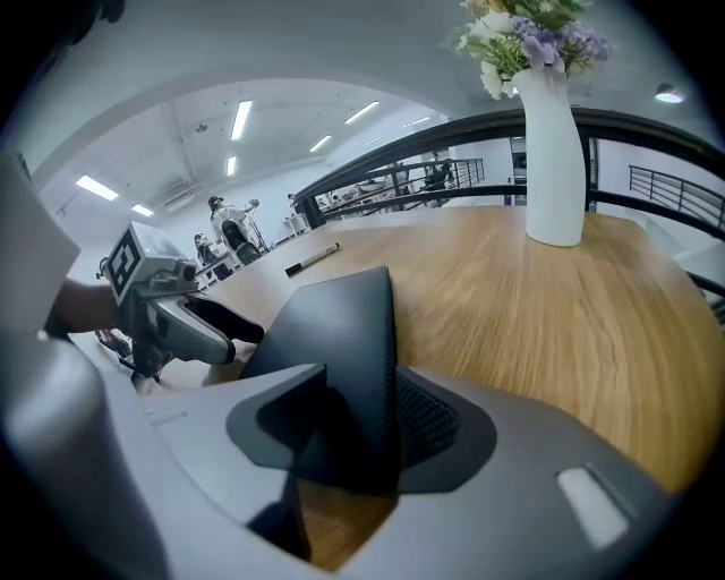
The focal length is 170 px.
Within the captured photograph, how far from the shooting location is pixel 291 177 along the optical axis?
16.696ft

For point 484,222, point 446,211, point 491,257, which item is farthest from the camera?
point 446,211

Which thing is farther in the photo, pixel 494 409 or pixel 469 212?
pixel 469 212

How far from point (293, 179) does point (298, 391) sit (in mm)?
6654

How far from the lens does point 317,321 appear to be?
0.150 metres

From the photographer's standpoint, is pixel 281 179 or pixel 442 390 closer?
pixel 442 390

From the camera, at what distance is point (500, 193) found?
43.3 cm

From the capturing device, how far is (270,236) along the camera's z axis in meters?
5.223

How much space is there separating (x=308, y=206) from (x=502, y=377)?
4.678 ft

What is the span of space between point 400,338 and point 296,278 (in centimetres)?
27.7

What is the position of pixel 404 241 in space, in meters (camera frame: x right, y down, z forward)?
(0.084, -0.082, 0.328)

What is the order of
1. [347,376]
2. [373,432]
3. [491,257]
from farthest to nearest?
1. [491,257]
2. [347,376]
3. [373,432]

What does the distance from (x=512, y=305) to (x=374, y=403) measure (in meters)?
0.143

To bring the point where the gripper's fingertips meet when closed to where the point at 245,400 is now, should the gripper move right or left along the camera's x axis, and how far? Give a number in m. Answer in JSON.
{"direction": "left", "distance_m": 0.036}

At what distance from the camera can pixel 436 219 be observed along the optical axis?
39.5 centimetres

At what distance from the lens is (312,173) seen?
17.735 ft

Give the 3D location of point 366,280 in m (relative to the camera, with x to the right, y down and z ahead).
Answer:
(0.004, -0.003, 0.182)

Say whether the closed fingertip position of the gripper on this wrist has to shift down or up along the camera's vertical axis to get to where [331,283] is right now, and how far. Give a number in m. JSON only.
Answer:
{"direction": "up", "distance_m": 0.053}

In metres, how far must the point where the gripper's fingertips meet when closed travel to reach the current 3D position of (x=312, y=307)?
0.082

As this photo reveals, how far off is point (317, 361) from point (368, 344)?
4.1cm

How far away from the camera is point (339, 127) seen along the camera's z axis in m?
4.036

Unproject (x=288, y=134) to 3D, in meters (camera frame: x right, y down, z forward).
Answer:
(-2.063, -4.148, 3.650)

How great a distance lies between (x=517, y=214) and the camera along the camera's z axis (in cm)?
28.5

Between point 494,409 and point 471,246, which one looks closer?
point 494,409

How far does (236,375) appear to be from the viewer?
0.505 ft

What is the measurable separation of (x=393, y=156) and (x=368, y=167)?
0.144 meters

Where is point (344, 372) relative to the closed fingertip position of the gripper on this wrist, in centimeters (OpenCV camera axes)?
(-0.5, 0.9, 0.4)
